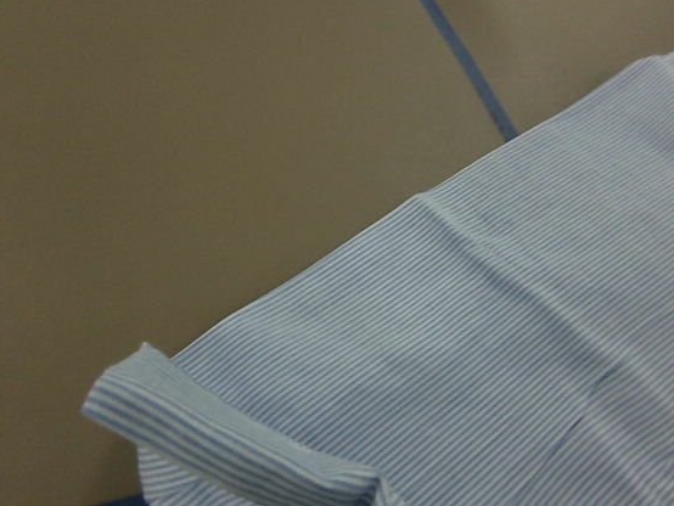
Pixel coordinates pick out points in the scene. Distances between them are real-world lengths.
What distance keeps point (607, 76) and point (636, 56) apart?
36mm

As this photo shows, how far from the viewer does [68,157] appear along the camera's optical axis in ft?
1.044

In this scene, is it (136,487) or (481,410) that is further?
(481,410)

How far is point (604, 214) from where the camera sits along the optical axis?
308 millimetres

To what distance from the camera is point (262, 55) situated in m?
0.375

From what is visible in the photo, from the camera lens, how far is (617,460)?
0.236 m

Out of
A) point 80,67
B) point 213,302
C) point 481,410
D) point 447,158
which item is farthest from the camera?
point 80,67

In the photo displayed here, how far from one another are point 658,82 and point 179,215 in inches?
12.25

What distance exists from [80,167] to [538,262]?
252 mm

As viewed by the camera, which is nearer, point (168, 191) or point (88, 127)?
point (168, 191)

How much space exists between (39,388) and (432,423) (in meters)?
0.170

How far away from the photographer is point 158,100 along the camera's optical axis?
1.139 ft

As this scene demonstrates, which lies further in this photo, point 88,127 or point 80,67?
point 80,67

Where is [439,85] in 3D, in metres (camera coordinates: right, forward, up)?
(0.066, 0.364, 0.108)

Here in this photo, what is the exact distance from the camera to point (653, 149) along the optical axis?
1.108 ft

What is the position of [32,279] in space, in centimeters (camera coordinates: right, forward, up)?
(-14.8, 27.4, -1.3)

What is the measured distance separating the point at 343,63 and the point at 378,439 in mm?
245

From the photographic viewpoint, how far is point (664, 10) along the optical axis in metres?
0.424

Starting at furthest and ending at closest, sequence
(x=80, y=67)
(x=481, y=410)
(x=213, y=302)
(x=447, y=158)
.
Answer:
(x=80, y=67)
(x=447, y=158)
(x=213, y=302)
(x=481, y=410)

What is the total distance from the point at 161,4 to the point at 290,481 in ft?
1.166

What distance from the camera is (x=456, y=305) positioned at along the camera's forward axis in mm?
273

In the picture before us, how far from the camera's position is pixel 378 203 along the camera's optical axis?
0.308 metres

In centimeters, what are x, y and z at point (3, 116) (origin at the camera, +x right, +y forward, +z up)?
(-19.8, 33.5, 8.1)
